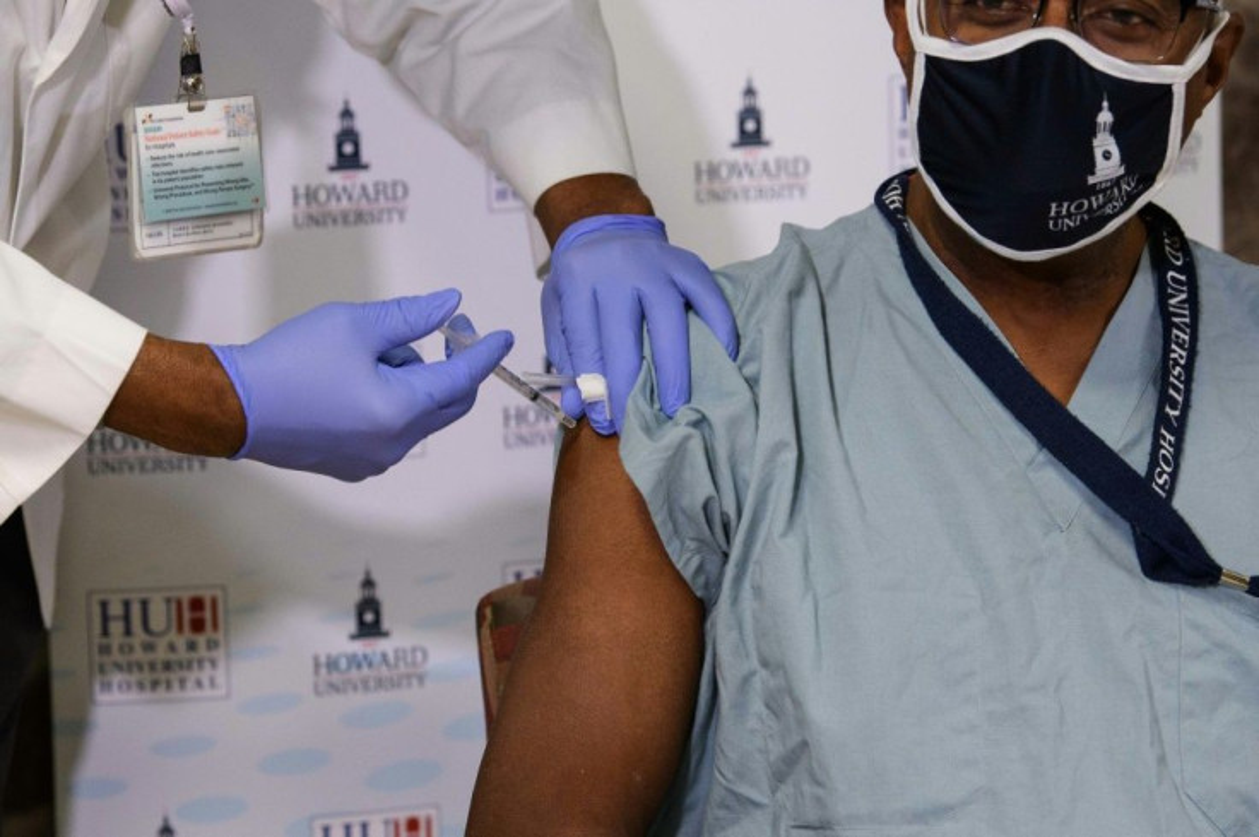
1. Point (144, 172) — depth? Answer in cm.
Around 147 centimetres
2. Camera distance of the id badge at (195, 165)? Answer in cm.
Around 148 centimetres
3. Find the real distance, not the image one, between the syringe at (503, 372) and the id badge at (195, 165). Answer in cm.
Around 25 centimetres
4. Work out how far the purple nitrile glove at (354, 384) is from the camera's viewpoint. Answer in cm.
Around 137 centimetres
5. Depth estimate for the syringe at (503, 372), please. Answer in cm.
Around 138 centimetres
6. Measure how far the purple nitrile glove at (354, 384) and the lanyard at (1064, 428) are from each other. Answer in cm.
Around 40 centimetres
